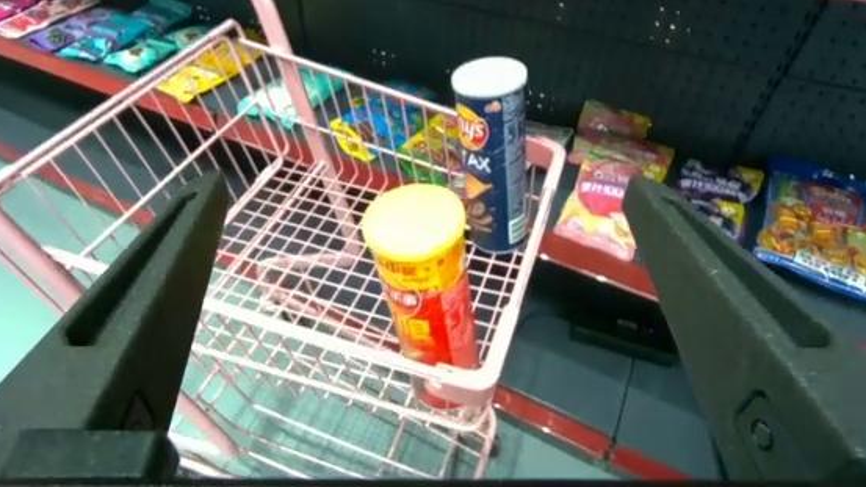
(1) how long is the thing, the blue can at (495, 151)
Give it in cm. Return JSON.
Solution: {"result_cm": 21.0}
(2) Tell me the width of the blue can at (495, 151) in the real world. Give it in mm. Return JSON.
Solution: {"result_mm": 62}
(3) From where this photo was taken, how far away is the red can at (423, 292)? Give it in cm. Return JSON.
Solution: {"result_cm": 34.6}
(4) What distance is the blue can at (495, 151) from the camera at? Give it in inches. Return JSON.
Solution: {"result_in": 19.4}
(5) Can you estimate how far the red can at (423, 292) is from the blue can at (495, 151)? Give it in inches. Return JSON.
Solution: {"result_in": 8.0}
